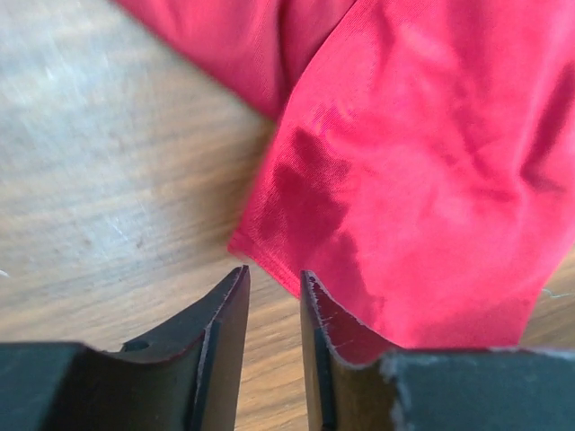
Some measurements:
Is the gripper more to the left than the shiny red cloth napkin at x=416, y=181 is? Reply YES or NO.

YES

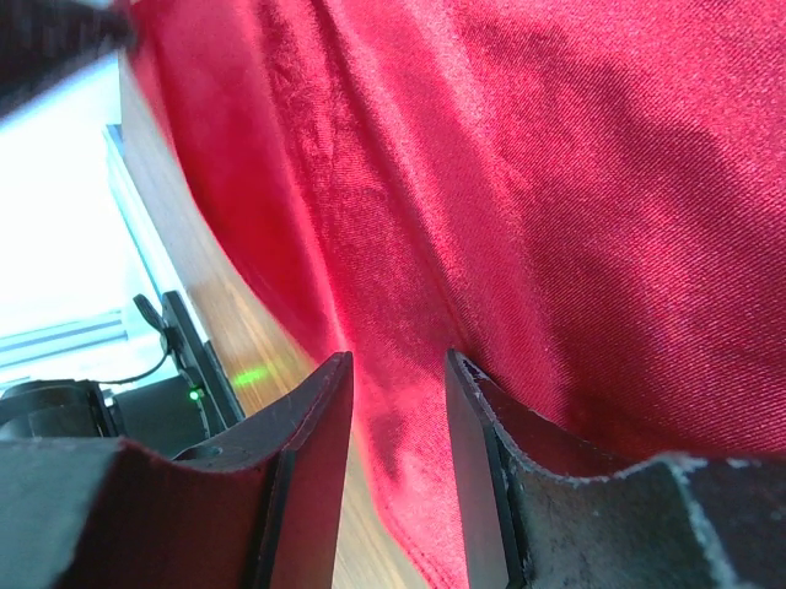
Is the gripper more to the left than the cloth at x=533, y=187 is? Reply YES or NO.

YES

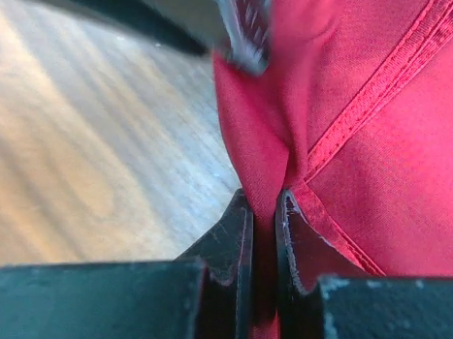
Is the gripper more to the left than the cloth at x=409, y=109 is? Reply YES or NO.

YES

